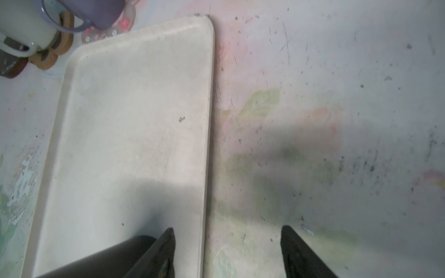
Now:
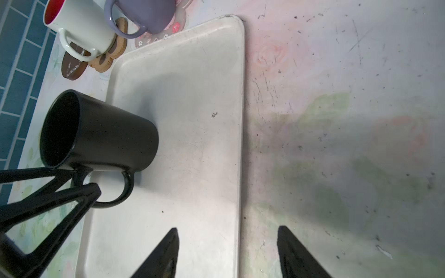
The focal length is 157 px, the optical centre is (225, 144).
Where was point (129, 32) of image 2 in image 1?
[75, 25]
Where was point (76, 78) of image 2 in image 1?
[15, 76]
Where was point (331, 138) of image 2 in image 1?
[266, 130]
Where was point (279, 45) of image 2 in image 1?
[222, 44]
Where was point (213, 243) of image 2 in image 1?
hidden
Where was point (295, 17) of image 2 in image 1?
[236, 18]
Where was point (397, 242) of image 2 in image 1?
[318, 220]
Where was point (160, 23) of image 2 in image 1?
[108, 18]
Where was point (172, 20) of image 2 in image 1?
[121, 16]
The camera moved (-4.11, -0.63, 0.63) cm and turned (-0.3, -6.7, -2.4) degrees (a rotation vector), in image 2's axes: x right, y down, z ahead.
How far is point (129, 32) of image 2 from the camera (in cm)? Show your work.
In image 1: (75, 25)
Lens distortion: small, but non-square pixels can throw off triangulation
Depth by eye ≈ 33.1 cm
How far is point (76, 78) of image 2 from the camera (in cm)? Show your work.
In image 1: (15, 76)
Lens distortion: small
With the camera's turn undone = (15, 76) rotated by (0.3, 6.7, 2.4) degrees = (62, 77)
Parallax in x = 62 − 76 = -14 px
Pixels from centre = 62 − 225 = -163 px
Depth = (focal length × move right − pixels from centre × move ahead) / parallax = (157 × (-4.11) − (-163) × 0.63) / (-14) = (-645.27 − (-102.69)) / (-14) = -542.58 / (-14) = 38.8 cm
